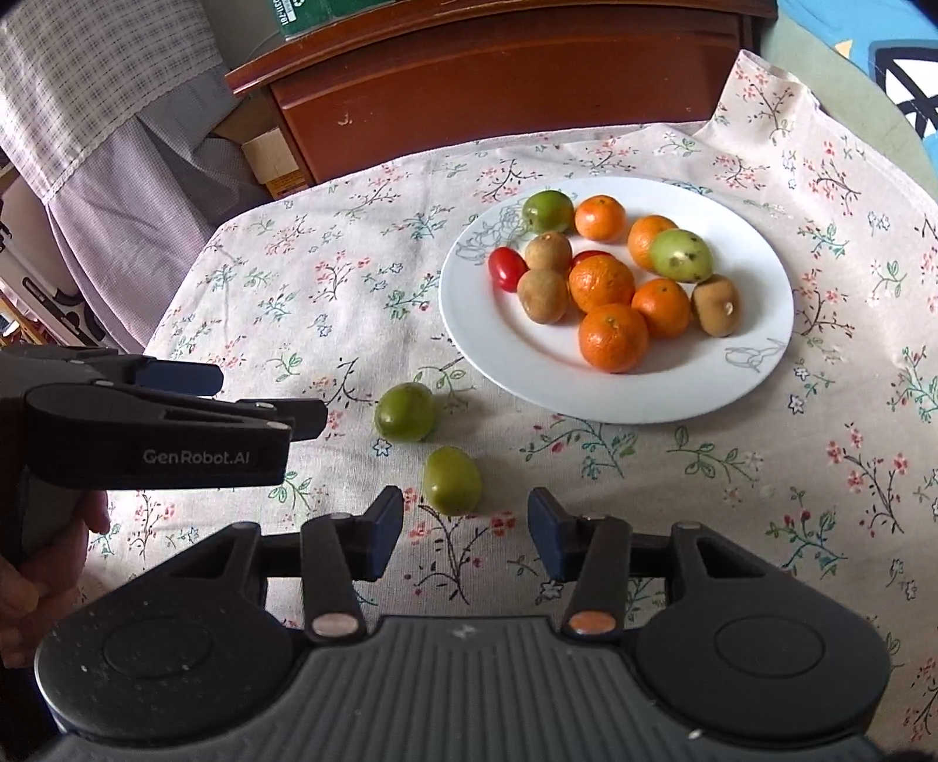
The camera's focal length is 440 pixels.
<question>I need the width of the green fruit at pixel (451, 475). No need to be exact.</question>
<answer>The width across the green fruit at pixel (451, 475) works out to 1 inch.</answer>
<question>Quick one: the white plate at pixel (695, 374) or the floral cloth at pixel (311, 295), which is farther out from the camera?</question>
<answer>Of the floral cloth at pixel (311, 295) and the white plate at pixel (695, 374), the one farther from the camera is the floral cloth.</answer>
